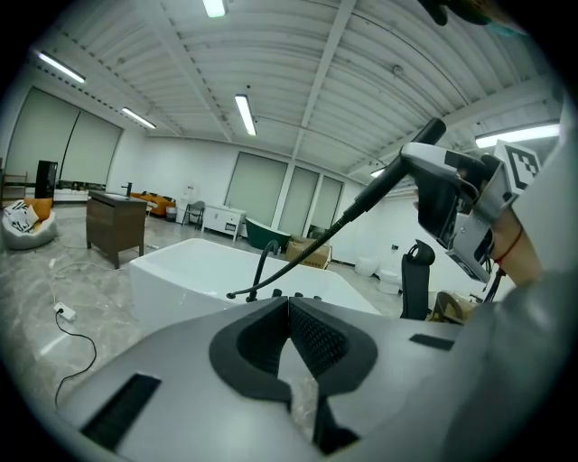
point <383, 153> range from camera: 2.23 m
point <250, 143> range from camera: 3.42 m
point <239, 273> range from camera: 1.14 m
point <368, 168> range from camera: 3.13 m
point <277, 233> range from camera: 3.34 m
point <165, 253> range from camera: 0.70 m
